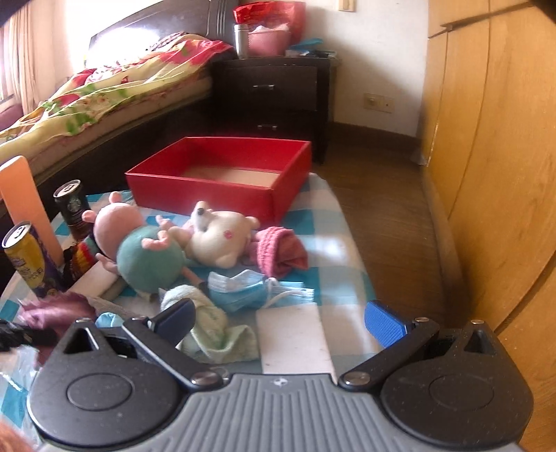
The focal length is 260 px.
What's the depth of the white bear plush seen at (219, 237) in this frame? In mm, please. about 276 mm
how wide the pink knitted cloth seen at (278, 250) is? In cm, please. about 6.1 cm
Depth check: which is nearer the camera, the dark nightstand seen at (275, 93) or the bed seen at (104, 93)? the bed
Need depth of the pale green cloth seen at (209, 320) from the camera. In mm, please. about 202 mm
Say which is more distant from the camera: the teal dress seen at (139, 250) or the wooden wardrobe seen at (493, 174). the wooden wardrobe
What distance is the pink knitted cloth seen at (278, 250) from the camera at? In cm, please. about 26.4 cm
